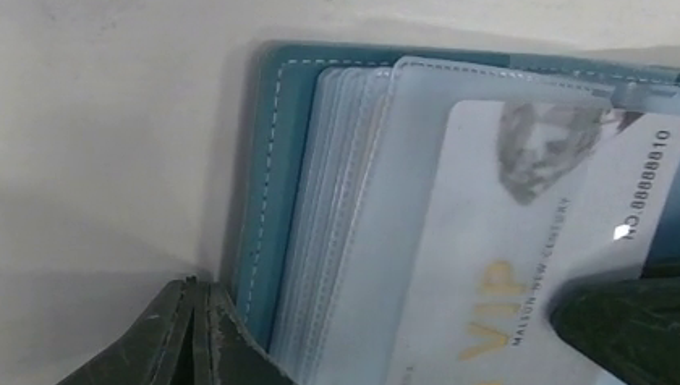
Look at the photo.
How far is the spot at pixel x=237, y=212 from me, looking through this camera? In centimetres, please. 14.5
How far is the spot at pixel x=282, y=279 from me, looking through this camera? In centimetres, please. 15.1
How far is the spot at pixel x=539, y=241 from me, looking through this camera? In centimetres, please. 16.3
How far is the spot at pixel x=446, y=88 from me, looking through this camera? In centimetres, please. 14.2
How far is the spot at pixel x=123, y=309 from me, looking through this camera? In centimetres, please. 14.2
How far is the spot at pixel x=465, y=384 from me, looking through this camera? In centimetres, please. 17.2
